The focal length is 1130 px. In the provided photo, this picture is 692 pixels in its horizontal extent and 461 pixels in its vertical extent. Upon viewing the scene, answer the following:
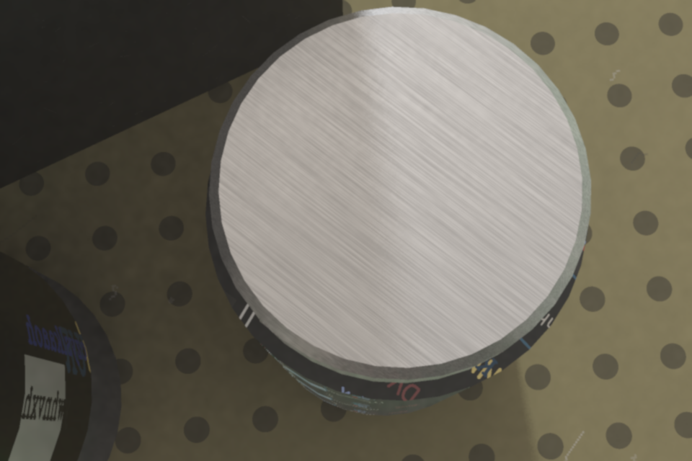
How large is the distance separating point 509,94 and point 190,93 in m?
0.17

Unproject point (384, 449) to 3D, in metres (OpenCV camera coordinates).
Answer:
(0.012, 0.067, 0.345)

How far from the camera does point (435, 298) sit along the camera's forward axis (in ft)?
0.66

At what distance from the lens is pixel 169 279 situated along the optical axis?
356mm

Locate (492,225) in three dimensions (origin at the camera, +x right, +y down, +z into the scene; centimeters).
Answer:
(2.6, -0.1, 20.2)

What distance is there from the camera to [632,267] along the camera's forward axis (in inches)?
13.98

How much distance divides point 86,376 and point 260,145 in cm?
12.6

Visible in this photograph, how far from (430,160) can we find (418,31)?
0.082ft

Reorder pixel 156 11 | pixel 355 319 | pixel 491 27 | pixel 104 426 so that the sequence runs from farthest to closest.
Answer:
1. pixel 491 27
2. pixel 104 426
3. pixel 156 11
4. pixel 355 319

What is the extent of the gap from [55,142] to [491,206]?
18.6 cm

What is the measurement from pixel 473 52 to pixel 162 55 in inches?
5.43

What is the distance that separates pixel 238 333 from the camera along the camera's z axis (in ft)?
1.16

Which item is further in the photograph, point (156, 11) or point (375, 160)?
point (156, 11)

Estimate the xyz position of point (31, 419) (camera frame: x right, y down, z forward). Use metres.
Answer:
(-0.071, 0.043, 0.254)

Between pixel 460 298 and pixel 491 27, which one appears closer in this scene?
pixel 460 298

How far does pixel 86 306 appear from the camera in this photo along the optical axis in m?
0.35

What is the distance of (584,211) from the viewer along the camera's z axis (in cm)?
20.3

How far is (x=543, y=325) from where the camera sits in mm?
218

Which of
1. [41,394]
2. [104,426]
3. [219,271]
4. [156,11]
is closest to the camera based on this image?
[219,271]

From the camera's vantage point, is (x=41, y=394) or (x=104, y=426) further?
(x=104, y=426)

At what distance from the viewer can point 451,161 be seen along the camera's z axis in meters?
0.20

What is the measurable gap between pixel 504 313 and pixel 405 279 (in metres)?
0.02

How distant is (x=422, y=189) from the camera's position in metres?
0.20
